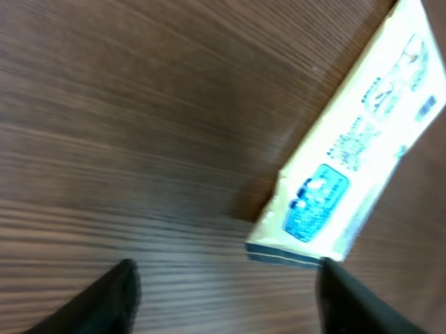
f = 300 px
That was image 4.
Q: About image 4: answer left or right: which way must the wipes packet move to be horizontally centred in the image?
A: left
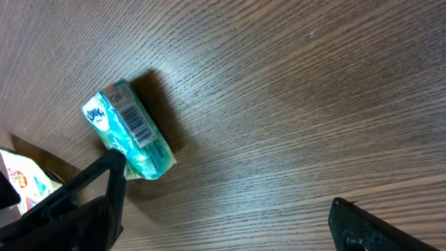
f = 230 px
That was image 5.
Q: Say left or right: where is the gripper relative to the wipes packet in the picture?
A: right
